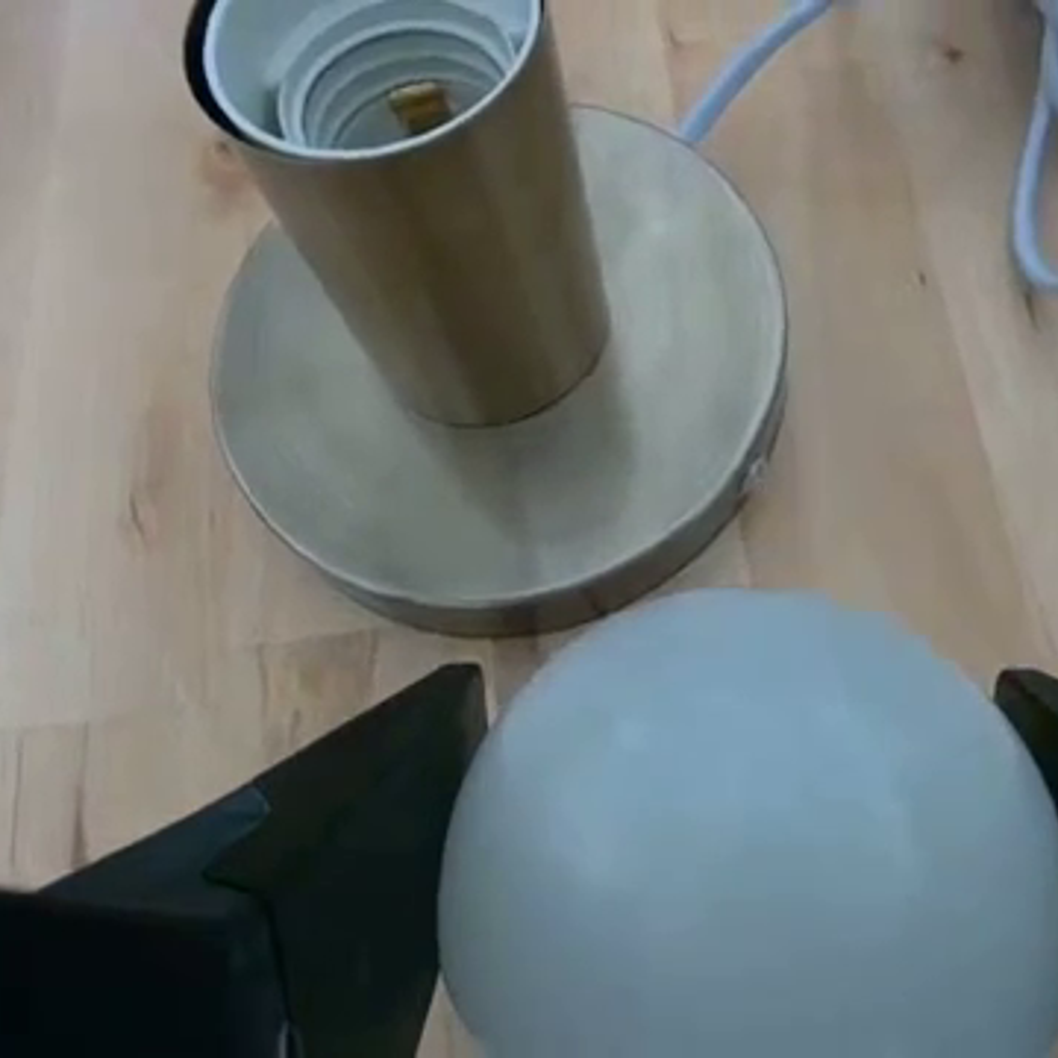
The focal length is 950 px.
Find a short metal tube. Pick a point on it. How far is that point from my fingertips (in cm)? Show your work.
Where the fingertips would meet: pixel (741, 691), depth ≈ 10.9 cm
Short metal tube: pixel (415, 207), depth ≈ 10.9 cm
Forward = object depth - fingertip depth = 10.9 - 10.9 = 0.0 cm
Right of the fingertips ≈ -3.8 cm
Down from the fingertips ≈ -5.6 cm
Total distance = √(forward² + right² + down²) = √(0.0² + (-3.8)² + (-5.6)²) = 6.8 cm
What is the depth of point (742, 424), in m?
0.16
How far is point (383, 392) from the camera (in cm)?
16.5
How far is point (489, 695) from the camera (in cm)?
14.8
